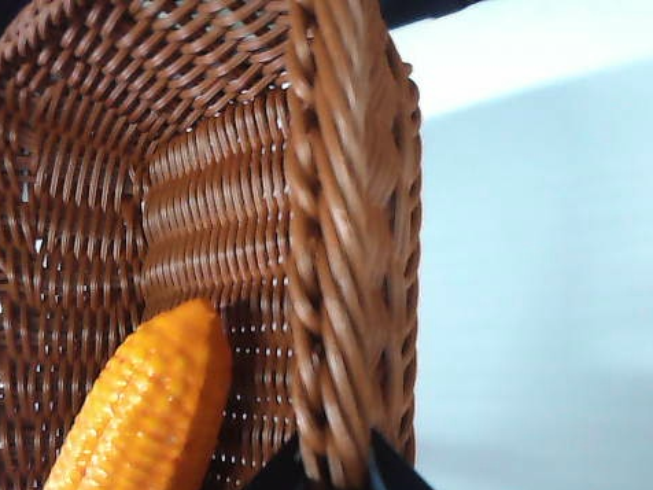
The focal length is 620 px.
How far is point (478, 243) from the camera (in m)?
0.339
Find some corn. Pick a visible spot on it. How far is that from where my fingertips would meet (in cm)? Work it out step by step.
Where the fingertips would meet: at (335, 447), depth ~ 13.4 cm
Corn: at (135, 441), depth ~ 19.0 cm
Forward = object depth - fingertip depth = 19.0 - 13.4 = 5.6 cm
Right of the fingertips ~ -6.1 cm
Down from the fingertips ~ 0.9 cm
Distance = sqrt(forward**2 + right**2 + down**2) = sqrt(5.6**2 + (-6.1)**2 + 0.9**2) = 8.3 cm
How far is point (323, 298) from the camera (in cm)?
11.4
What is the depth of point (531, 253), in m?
0.319
